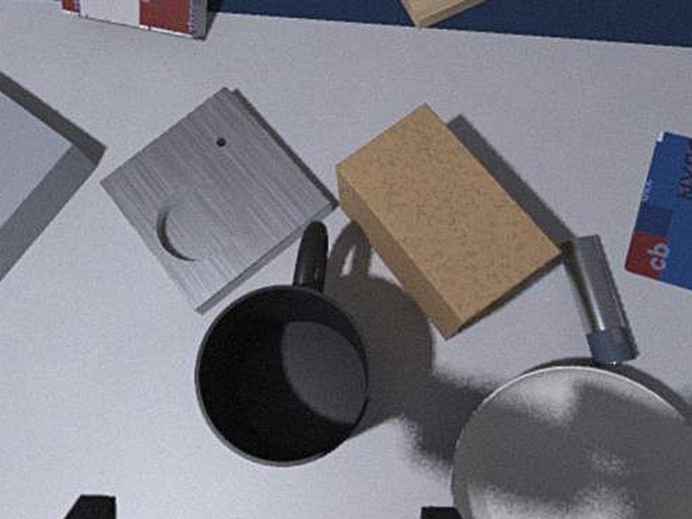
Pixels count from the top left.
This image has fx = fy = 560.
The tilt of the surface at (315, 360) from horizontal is 0°.
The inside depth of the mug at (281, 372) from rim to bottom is 7.3 centimetres.
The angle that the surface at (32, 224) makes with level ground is 90°.
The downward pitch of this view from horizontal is 73°.
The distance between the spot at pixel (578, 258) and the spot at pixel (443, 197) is 8.4 centimetres.
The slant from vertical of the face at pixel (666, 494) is 60°.
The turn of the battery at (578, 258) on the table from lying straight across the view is 79°.
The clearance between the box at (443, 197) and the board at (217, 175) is 0.5 centimetres.
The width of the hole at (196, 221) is 4.8 centimetres.
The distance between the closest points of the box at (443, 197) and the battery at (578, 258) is 1.8 centimetres.
